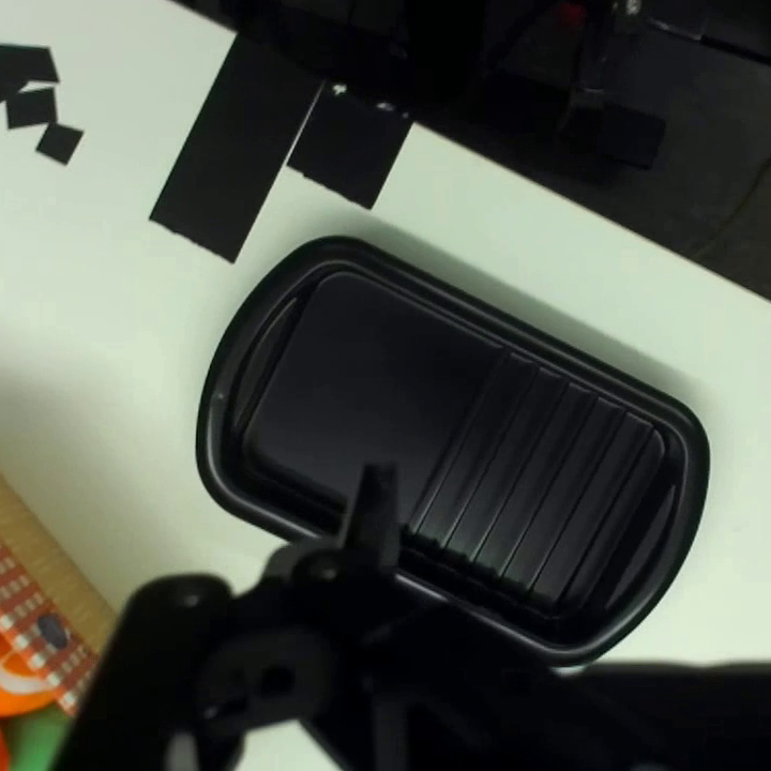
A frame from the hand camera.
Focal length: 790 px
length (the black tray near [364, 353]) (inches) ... 10
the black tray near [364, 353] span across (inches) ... 5
